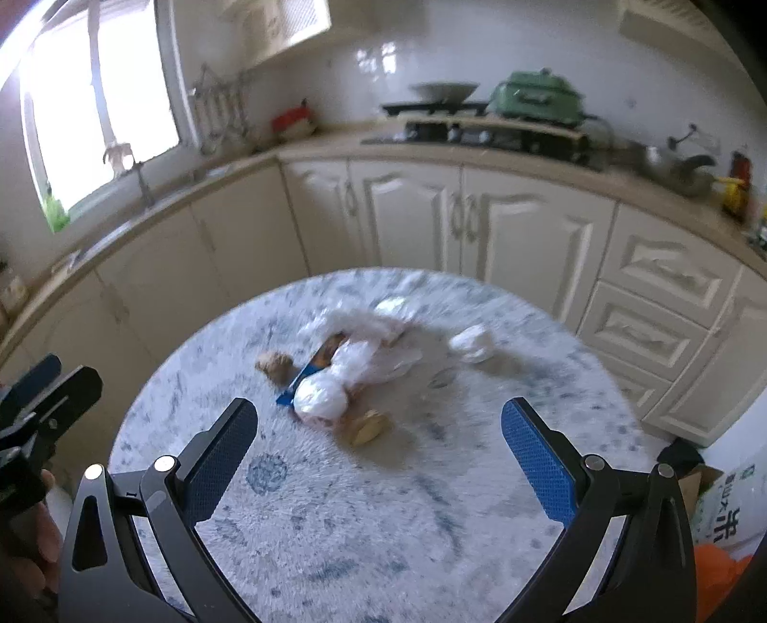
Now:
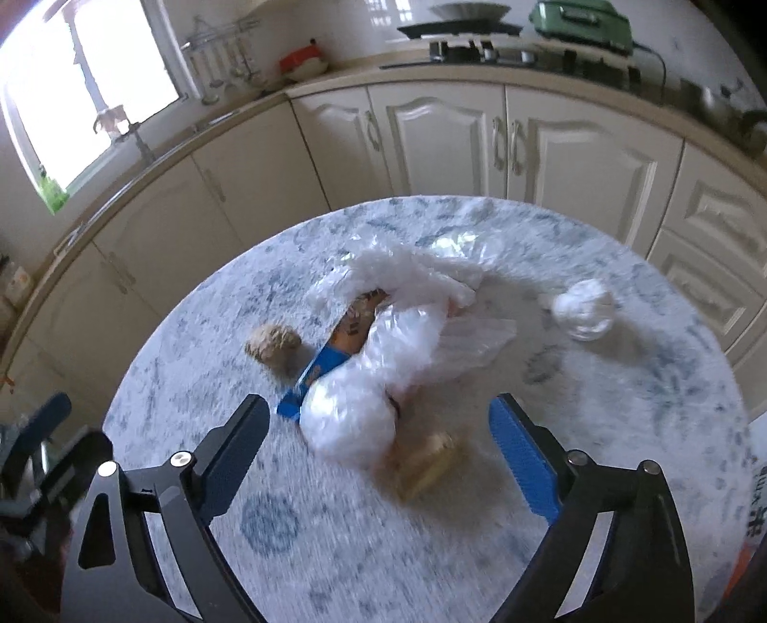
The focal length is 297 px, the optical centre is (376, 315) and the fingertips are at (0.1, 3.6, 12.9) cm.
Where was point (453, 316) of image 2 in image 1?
[382, 347]
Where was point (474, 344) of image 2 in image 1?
[394, 363]
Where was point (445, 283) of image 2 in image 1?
[378, 329]
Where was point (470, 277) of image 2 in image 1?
[395, 326]
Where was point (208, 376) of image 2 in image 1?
[224, 384]
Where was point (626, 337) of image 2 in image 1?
[507, 361]
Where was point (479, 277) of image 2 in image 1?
[401, 326]
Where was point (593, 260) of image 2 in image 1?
[493, 313]
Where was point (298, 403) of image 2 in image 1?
[292, 396]
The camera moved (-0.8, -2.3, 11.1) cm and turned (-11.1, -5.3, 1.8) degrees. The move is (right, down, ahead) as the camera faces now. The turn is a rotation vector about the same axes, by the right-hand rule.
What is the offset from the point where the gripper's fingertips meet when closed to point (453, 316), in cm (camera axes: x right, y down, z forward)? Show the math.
In image 1: (382, 347)
Lens distortion: small
With the camera's turn undone = (382, 347) rotated by (11.1, 5.3, -1.8) degrees = (410, 289)
Disparity in x = 410 - 453 = -43 px
Pixels from centre = 410 - 376 = 34 px
Depth = (focal length · move right - pixels from centre · move ahead) / disparity = (297 · (-0.8) - 34 · 11.1) / (-43) = (-237.6 - 377.4) / (-43) = -615 / (-43) = 14.3 cm
Right of the camera = (x - centre x) · depth / focal length = (453 - 376) · 14.3 / 297 = 3.7 cm
Down from the camera = (y - centre y) · depth / focal length = (316 - 315) · 14.3 / 297 = 0.0 cm
Offset = (right, down, depth) - fingertips = (3.7, 0.0, 14.3) - (0.1, 3.6, 12.9) = (3.6, -3.6, 1.4) cm
Between the fingers? no
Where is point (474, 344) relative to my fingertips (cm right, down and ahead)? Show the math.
In image 1: (394, 363)
Lens distortion: small
With the camera's turn undone = (394, 363) rotated by (11.1, 5.3, -1.8) degrees = (422, 304)
Disparity in x = 422 - 474 = -52 px
Pixels from centre = 422 - 376 = 46 px
Depth = (focal length · move right - pixels from centre · move ahead) / disparity = (297 · (-0.8) - 46 · 11.1) / (-52) = (-237.6 - 510.6) / (-52) = -748.2 / (-52) = 14.4 cm
Right of the camera ≈ 4.9 cm
Down from the camera ≈ 1.5 cm
Offset = (right, down, depth) - fingertips = (4.9, 1.5, 14.4) - (0.1, 3.6, 12.9) = (4.8, -2.1, 1.5) cm
Between the fingers? no
